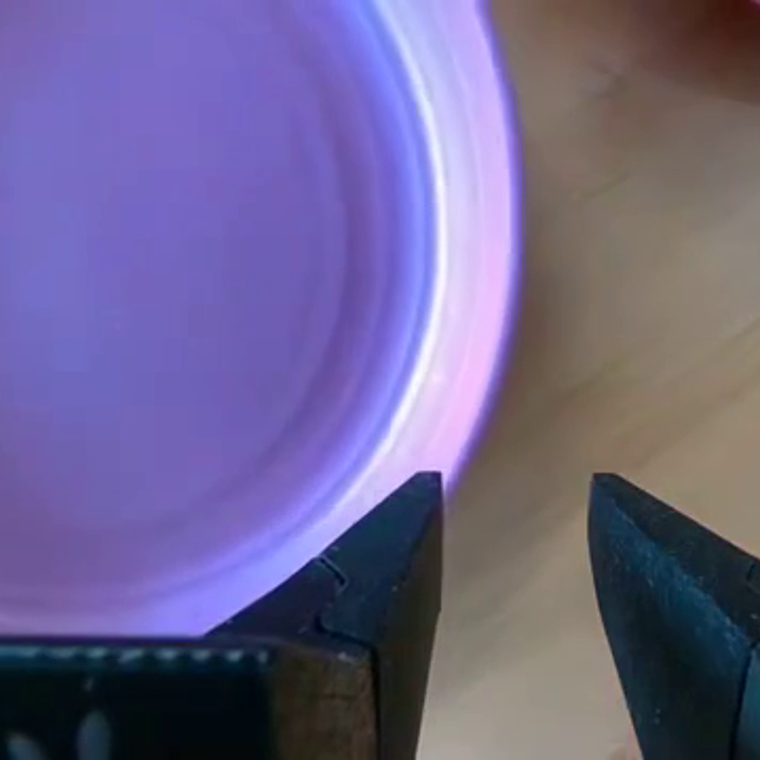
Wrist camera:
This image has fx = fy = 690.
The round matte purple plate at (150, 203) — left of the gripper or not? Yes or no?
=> Yes
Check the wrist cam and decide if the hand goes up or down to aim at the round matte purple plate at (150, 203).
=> up
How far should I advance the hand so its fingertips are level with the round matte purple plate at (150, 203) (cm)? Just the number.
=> 4.6
